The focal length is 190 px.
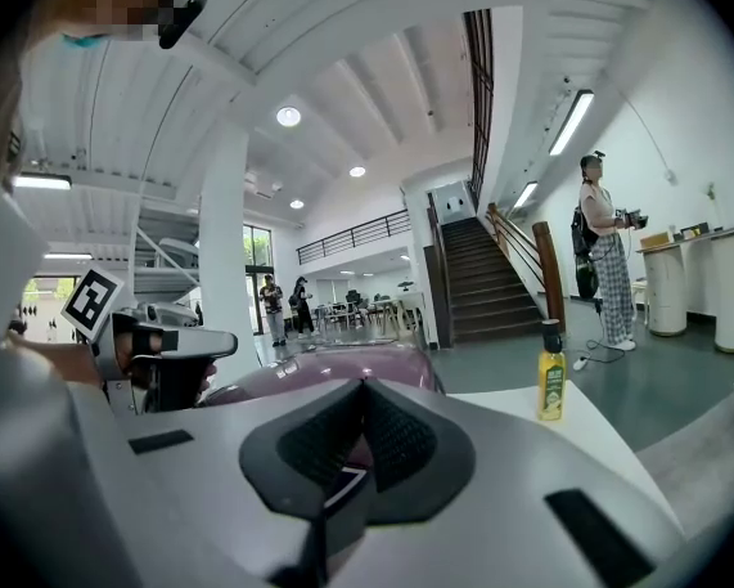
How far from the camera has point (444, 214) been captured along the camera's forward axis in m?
7.132

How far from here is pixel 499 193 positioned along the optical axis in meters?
3.142

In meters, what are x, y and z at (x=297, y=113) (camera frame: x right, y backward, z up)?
(-1.607, -3.310, 4.125)

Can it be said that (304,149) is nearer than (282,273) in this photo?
Yes

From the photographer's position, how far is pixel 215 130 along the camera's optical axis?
1.094m

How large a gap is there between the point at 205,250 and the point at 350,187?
7.371 m

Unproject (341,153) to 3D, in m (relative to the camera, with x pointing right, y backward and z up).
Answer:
(-0.932, -6.021, 5.050)

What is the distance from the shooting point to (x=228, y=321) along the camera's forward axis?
1.061 meters

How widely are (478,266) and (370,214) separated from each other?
480.6 cm

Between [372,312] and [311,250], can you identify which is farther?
[311,250]

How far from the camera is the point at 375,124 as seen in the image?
16.759 feet

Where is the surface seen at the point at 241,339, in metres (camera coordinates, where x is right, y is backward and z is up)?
(-0.804, -1.108, -0.295)

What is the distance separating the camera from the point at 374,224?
6.907 meters

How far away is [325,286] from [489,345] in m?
7.055

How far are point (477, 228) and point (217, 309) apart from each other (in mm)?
5739

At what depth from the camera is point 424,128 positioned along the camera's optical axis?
18.063ft

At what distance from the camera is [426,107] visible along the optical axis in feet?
13.878

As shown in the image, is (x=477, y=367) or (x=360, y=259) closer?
(x=477, y=367)

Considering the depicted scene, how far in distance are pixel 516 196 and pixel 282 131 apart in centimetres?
644.9

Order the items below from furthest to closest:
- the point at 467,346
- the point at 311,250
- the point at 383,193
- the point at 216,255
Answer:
the point at 311,250 > the point at 383,193 > the point at 467,346 > the point at 216,255

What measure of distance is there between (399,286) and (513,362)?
4.412 m

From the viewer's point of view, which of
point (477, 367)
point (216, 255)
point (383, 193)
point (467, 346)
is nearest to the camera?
point (216, 255)

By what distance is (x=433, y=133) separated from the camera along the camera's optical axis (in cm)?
552.1
